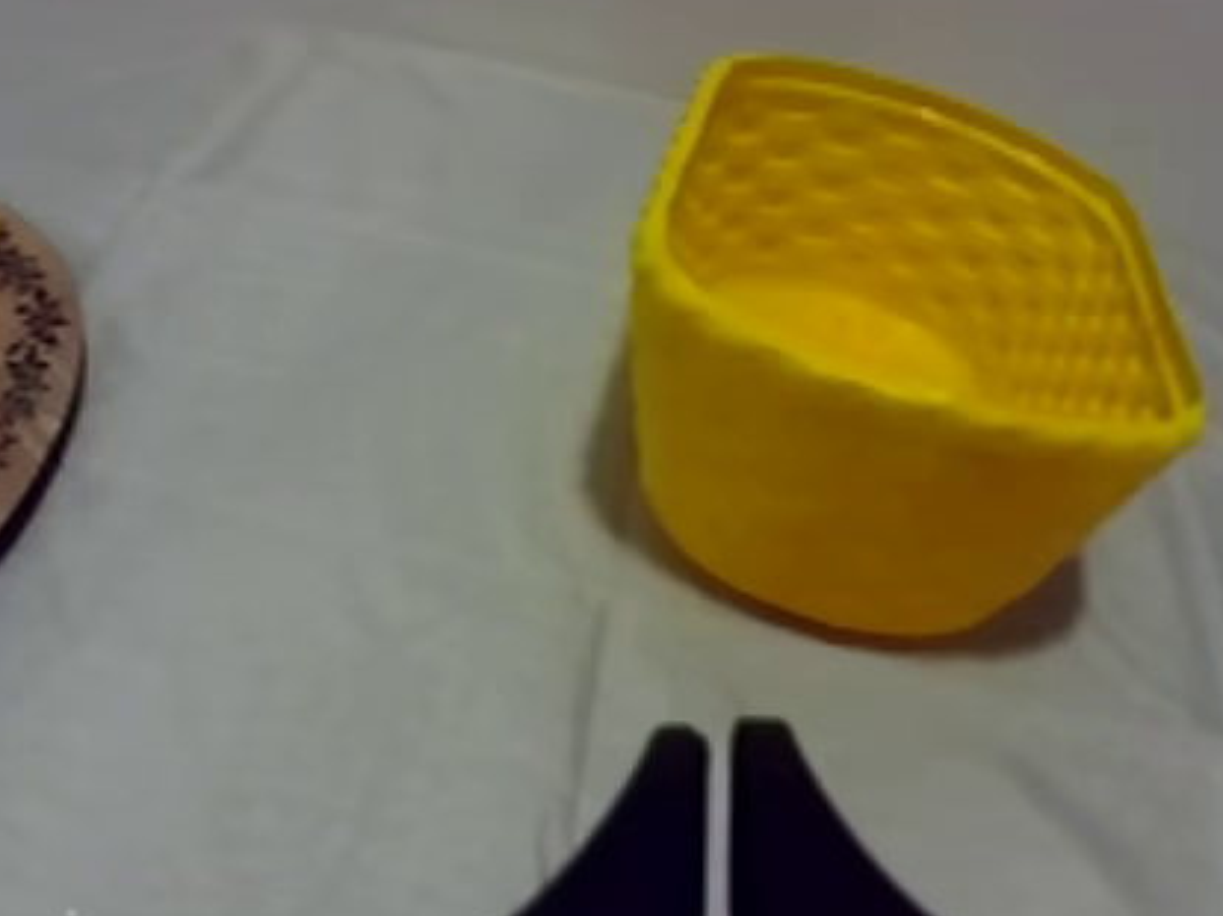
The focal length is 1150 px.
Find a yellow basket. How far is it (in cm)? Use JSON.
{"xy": [846, 456], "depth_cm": 30.4}
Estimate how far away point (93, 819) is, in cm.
24.9
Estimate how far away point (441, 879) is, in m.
0.271
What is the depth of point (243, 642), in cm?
30.1
